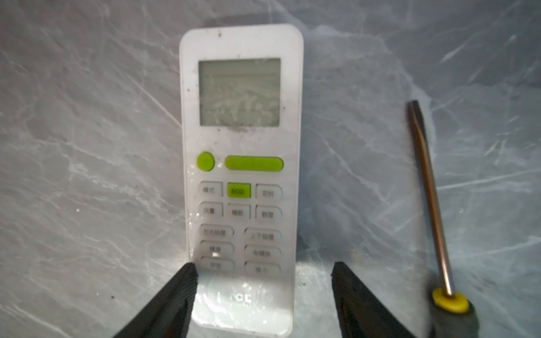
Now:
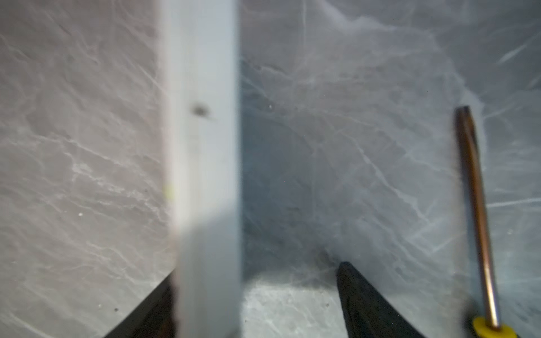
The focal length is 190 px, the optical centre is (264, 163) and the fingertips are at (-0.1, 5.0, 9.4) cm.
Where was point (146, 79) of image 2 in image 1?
[134, 85]
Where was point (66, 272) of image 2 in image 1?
[66, 264]
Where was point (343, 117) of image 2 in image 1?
[309, 114]
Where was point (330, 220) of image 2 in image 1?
[302, 206]
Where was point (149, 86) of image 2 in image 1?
[136, 92]
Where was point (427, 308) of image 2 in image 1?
[393, 283]
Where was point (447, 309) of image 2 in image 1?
[410, 283]
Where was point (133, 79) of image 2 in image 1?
[122, 86]
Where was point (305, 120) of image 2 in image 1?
[275, 117]
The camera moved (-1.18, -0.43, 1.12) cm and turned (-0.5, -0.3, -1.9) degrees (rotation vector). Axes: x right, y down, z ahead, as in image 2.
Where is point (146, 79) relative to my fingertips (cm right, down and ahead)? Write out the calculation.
In image 1: (134, 85)
Lens distortion: small
Corrected for the turn = (134, 85) rotated by (0.5, 0.3, 1.9) degrees = (138, 79)
Parallax in x = 138 - 146 = -8 px, too small to triangulate
Depth by eye ≈ 9.1 cm
Right of the camera ≈ -5.6 cm
Down from the camera ≈ -3.8 cm
Offset = (right, down, depth) - fingertips = (-5.6, -3.8, 9.1) - (-0.1, 5.0, 9.4) = (-5.5, -8.8, -0.3) cm
Would closing now pinch that exact spot? no
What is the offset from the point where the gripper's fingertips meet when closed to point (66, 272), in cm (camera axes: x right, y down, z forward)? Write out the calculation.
In image 1: (66, 264)
Lens distortion: small
Corrected for the turn = (66, 264) rotated by (0.5, 0.3, 1.9) degrees = (66, 255)
Parallax in y = 255 - 272 = -17 px
Pixels from centre = 255 - 163 = 92 px
Depth = (focal length * move down - pixels from centre * move ahead) / parallax = (190 * (-0.43) - 92 * 1.12) / (-17) = (-81.7 - 103.04) / (-17) = -184.74 / (-17) = 10.9 cm
Right of the camera ≈ -11.3 cm
Down from the camera ≈ 5.9 cm
Offset = (right, down, depth) - fingertips = (-11.3, 5.9, 10.9) - (-0.1, 5.0, 9.4) = (-11.2, 0.9, 1.5) cm
Would closing now pinch that exact spot? no
